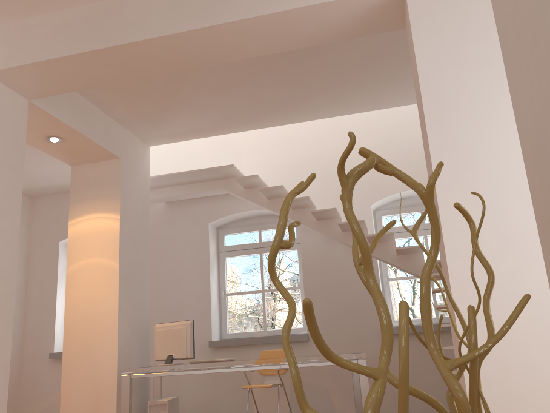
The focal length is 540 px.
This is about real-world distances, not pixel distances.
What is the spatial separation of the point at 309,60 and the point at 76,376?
3.91 meters

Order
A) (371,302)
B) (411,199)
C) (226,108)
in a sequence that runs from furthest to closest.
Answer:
1. (411,199)
2. (371,302)
3. (226,108)

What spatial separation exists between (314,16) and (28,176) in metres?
5.47

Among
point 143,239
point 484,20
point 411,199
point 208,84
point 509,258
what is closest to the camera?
point 509,258

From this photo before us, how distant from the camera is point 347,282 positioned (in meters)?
6.97

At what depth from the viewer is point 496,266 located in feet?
9.42

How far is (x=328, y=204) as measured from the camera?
728 cm

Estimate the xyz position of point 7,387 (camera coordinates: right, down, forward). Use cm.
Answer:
(-195, 132, 395)

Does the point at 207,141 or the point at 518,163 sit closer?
the point at 518,163

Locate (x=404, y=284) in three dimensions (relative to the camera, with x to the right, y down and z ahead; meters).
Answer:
(2.12, 1.27, 8.82)

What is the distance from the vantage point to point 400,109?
290 inches

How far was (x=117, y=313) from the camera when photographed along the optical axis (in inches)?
219

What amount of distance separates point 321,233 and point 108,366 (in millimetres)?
2819

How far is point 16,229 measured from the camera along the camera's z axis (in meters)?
4.24

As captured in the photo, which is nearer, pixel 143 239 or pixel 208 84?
pixel 208 84

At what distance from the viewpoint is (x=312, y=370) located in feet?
22.4

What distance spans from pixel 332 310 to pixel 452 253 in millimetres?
4142

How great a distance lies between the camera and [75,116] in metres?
5.23

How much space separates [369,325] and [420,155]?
2.32 meters

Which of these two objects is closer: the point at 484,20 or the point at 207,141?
the point at 484,20

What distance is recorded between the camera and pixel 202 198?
7.77m

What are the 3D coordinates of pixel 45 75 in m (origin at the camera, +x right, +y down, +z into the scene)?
(-1.80, -1.02, 4.19)

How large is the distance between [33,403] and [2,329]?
14.3ft
